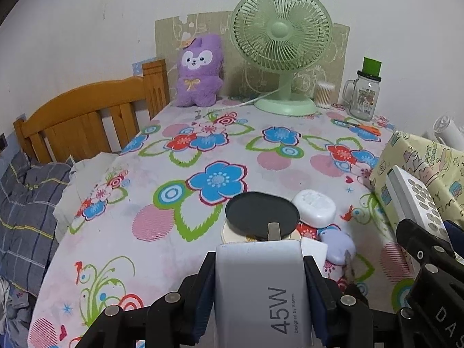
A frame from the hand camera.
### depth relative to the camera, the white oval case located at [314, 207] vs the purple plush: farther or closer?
Closer

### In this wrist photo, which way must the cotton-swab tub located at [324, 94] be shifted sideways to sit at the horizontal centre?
Left

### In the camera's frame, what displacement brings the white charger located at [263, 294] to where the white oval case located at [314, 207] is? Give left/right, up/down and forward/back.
Right: 5.9 centimetres, then up: 3.7 centimetres, then forward: 13.5 centimetres

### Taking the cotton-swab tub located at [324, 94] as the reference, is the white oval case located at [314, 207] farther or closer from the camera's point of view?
Closer

